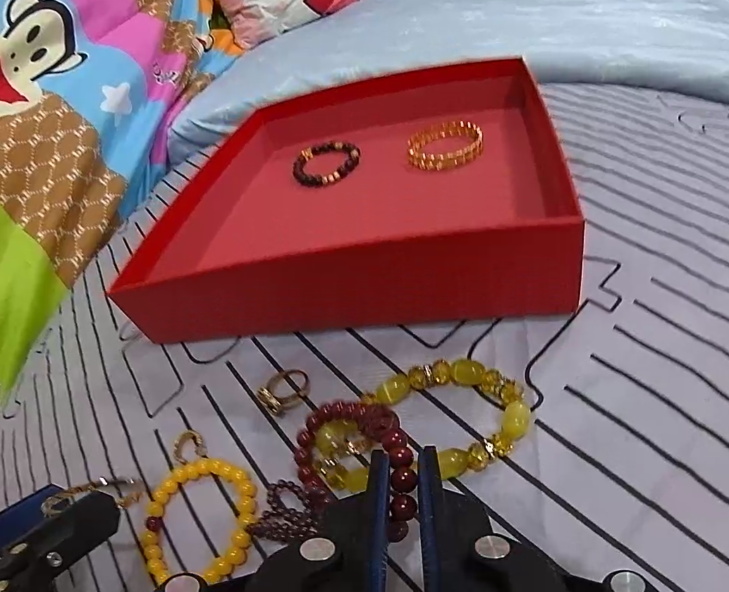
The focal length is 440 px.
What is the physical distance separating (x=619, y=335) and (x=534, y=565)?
130mm

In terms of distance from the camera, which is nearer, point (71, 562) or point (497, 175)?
point (71, 562)

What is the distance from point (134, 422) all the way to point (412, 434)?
16.0 cm

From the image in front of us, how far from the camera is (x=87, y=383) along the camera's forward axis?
257 millimetres

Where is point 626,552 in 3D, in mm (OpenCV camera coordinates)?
(83, 80, 103)

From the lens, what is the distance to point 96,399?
0.787 ft

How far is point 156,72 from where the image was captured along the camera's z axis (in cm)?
55.0

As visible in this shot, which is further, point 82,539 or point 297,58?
point 297,58

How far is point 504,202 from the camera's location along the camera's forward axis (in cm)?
24.0

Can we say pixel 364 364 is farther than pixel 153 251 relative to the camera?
No

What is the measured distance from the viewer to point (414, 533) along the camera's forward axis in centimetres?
13.4

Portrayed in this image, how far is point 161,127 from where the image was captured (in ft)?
1.729

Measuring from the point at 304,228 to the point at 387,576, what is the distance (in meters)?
0.214

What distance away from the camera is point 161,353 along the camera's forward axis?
0.246 meters

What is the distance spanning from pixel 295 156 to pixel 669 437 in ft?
1.148

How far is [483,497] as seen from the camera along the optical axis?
0.135 metres

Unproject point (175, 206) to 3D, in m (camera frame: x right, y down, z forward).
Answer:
(-0.129, -0.065, 0.277)

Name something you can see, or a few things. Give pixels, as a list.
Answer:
- dark red bead bracelet (399, 497)
- translucent yellow bracelet (459, 419)
